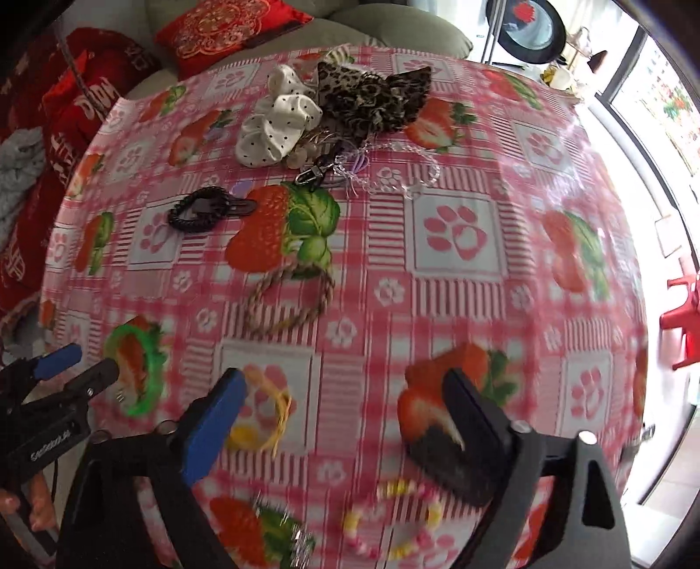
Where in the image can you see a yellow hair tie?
[266,416]

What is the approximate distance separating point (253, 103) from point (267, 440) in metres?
0.326

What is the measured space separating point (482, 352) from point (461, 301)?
3.7 centimetres

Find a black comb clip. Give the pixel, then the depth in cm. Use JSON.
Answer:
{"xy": [450, 459], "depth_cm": 13.6}

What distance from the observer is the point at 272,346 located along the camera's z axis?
17.0cm

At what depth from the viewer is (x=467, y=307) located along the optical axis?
16.5 cm

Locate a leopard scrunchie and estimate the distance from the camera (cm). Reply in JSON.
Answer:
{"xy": [371, 94], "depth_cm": 17.5}

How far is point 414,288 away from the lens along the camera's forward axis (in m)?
0.171

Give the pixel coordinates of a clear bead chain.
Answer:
[394, 170]

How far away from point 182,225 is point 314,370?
158mm

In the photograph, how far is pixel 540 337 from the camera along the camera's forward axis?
0.506ft

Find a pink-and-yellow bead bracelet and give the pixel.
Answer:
(394, 521)

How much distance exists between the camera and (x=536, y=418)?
0.463 feet

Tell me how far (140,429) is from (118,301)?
0.391 ft

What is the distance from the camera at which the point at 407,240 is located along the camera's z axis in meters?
0.179

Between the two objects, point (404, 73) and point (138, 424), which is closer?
point (138, 424)

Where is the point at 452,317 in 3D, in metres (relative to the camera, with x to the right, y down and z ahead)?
(0.071, 0.012, 0.164)

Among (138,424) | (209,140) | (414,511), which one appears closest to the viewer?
(414,511)

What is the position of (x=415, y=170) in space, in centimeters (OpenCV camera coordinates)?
(5.8, -10.2, 19.2)

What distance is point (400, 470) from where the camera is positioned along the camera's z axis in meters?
0.145

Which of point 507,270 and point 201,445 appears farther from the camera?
point 507,270

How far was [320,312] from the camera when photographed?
173 mm
